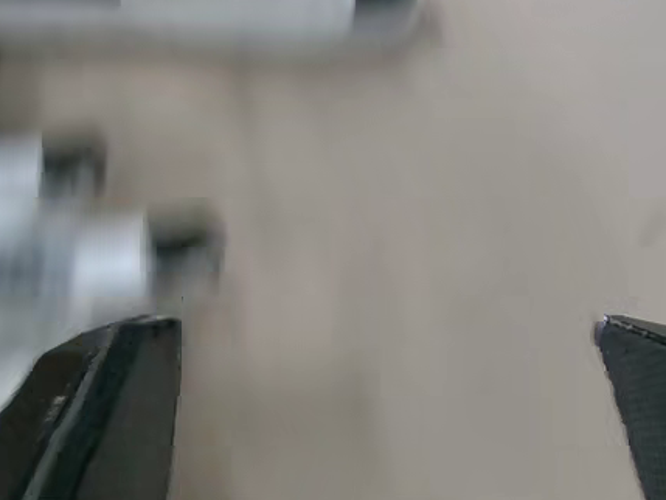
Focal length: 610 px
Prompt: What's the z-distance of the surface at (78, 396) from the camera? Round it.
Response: roughly 7 centimetres

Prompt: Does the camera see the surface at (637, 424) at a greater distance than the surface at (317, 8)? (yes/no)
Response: no

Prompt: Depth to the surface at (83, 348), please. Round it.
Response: roughly 7 centimetres

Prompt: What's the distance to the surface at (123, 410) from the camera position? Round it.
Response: roughly 7 centimetres

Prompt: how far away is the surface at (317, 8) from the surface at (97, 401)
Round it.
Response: roughly 24 centimetres

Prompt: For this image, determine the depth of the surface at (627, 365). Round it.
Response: roughly 9 centimetres

